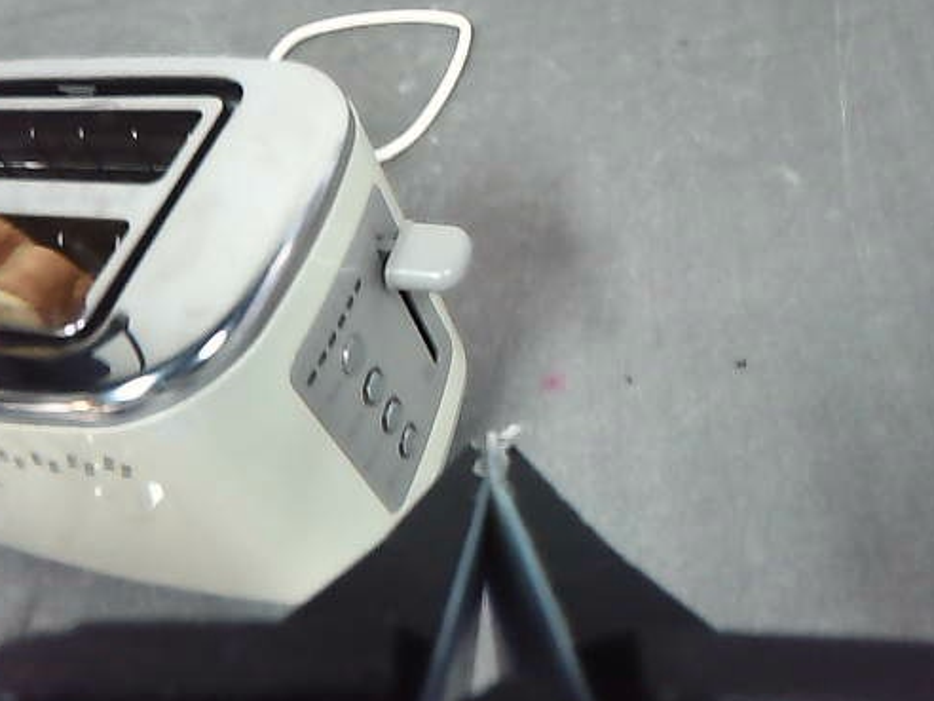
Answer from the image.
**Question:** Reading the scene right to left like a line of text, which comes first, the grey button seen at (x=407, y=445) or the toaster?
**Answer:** the grey button

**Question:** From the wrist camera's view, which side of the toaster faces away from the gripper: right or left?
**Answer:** left

